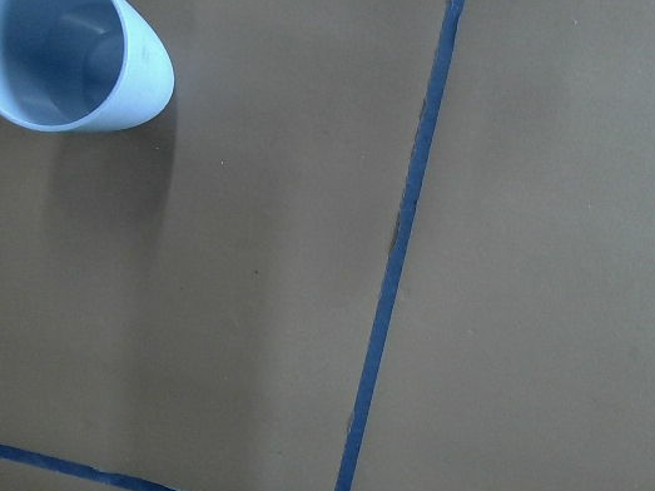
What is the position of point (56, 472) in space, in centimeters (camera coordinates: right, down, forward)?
(-18.6, 15.6, 40.1)

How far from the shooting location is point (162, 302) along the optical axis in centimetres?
38.2

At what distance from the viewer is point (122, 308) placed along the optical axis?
1.259 feet

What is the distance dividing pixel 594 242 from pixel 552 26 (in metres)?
0.135

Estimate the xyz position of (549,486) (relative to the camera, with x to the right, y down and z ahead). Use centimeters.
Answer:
(14.5, 15.8, 38.5)

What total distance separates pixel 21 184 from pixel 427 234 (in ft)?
0.872

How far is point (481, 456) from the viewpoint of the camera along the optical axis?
38.5 centimetres

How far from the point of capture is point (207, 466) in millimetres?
395

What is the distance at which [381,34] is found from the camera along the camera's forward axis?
353 millimetres

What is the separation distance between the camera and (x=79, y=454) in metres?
0.399

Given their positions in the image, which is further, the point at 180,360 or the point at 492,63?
the point at 180,360

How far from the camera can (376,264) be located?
372 millimetres

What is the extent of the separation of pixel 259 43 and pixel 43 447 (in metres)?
0.309

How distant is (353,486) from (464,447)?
78 mm

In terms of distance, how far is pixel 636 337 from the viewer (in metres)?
0.370

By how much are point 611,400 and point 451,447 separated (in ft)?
0.350

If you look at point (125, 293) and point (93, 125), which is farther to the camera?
point (125, 293)

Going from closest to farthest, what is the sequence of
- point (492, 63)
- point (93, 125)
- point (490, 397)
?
point (93, 125)
point (492, 63)
point (490, 397)

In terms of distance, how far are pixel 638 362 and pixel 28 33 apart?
40.8 centimetres

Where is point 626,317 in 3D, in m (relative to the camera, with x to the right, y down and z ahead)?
(0.189, 0.045, 0.368)

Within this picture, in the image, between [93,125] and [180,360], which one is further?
[180,360]

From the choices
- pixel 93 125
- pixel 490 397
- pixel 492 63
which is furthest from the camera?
pixel 490 397

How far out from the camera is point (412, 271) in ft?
1.218
